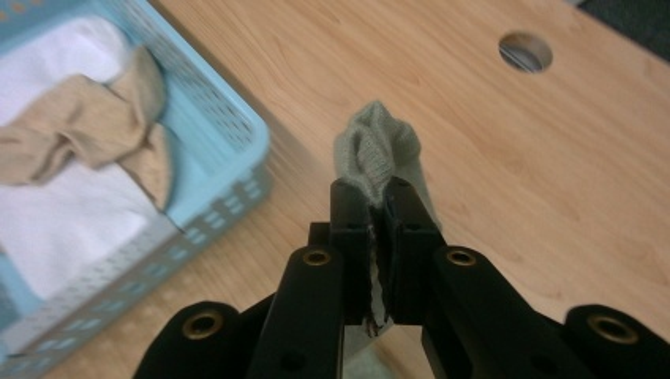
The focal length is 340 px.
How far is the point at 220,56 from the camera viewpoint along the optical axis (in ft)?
0.989

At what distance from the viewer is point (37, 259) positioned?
20.4 cm

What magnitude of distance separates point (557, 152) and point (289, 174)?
0.214 m

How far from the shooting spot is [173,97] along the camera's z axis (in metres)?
0.279

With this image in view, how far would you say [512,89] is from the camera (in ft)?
0.975

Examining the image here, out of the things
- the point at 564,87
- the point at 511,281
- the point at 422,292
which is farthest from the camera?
the point at 564,87

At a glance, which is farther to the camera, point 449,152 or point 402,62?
point 402,62

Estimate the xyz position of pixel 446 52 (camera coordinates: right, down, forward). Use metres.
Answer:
(0.103, -0.125, 0.311)

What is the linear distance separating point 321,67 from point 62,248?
9.09 inches

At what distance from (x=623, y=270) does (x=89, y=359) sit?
35.8 cm

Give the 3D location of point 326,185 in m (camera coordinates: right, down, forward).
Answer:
(-0.005, -0.004, 0.258)

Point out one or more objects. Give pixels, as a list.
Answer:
- sock [375,147]

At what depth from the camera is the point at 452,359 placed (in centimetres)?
6.5

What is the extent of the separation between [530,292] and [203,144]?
25.9 cm

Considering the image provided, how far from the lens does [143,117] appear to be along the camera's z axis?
0.818ft

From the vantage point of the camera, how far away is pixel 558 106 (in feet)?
0.957

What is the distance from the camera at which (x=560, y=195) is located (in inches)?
10.25

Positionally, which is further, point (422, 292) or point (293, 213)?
point (293, 213)
